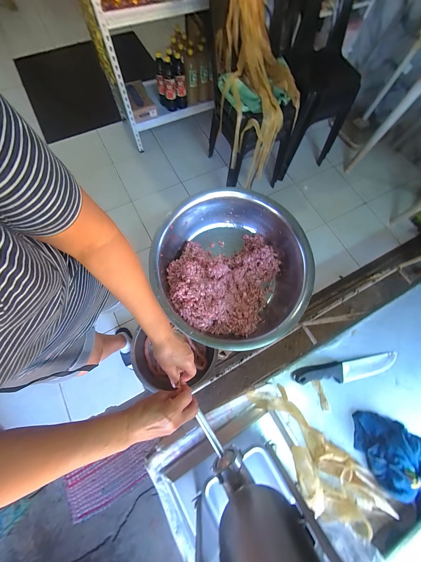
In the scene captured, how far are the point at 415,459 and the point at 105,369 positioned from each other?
4.078ft

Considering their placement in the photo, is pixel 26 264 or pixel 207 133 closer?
pixel 26 264

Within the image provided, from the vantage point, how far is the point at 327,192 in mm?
1550

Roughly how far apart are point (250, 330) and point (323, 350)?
0.799 ft

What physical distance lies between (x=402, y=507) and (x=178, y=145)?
2018mm

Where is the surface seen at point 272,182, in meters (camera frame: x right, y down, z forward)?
(0.463, -0.736, 1.498)

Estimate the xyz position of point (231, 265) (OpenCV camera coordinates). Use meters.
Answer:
(0.092, -0.068, 0.865)

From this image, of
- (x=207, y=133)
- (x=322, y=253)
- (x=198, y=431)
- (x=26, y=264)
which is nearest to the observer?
(x=26, y=264)

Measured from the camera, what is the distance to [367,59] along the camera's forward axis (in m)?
1.537

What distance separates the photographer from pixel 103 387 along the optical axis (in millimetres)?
1065

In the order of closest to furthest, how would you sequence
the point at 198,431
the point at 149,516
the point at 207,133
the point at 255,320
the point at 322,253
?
the point at 198,431 < the point at 255,320 < the point at 149,516 < the point at 322,253 < the point at 207,133

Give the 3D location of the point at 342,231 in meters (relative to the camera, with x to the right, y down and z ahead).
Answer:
(0.963, -0.363, 1.457)

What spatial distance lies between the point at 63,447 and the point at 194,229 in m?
0.753

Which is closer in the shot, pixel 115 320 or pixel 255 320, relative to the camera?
pixel 255 320

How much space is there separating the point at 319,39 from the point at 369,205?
1.329 m

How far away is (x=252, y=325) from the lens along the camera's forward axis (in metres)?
0.756

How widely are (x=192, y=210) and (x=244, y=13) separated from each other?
980 mm

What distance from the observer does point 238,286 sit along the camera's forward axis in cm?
82.2

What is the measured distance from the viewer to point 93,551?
97.2cm

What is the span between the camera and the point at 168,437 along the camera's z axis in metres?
0.493

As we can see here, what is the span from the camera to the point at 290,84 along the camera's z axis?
3.445 ft

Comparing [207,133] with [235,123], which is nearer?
[235,123]

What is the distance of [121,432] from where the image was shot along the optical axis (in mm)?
330
